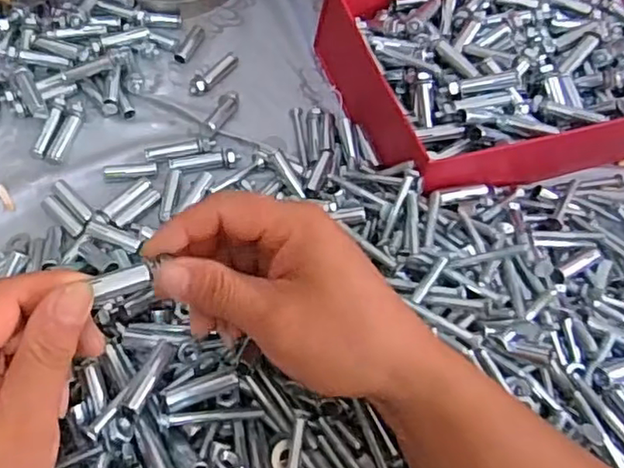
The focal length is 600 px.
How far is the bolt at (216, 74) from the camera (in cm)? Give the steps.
Edge pixels: (189, 92), (238, 58)
True span: about 5.0 cm
Span in pixels = sqrt((238 - 189)^2 + (92 - 58)^2) = 60 px
Distance from the camera = focal length * true span / span in pixels = 600 * 5.0 / 60 = 50.0 cm
